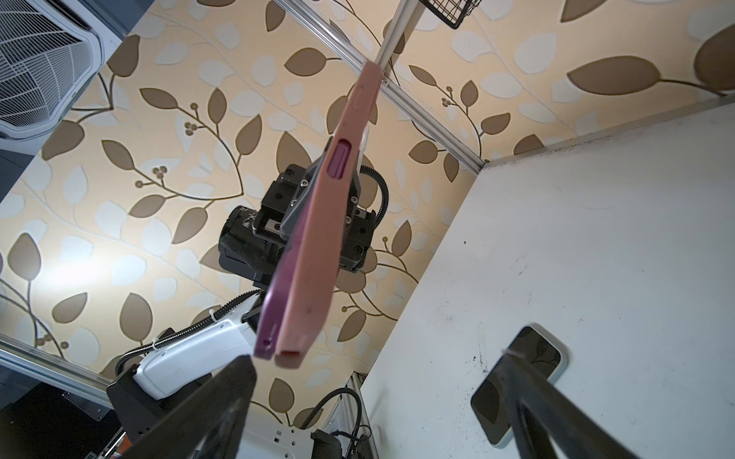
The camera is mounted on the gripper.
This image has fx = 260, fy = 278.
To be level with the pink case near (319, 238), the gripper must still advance 0.6 cm.
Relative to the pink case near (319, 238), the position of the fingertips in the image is lower.
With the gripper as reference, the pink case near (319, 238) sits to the left.
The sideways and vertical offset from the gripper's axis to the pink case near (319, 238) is 1.7 cm left and 4.9 cm up.
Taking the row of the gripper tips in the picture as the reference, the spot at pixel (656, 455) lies below it.
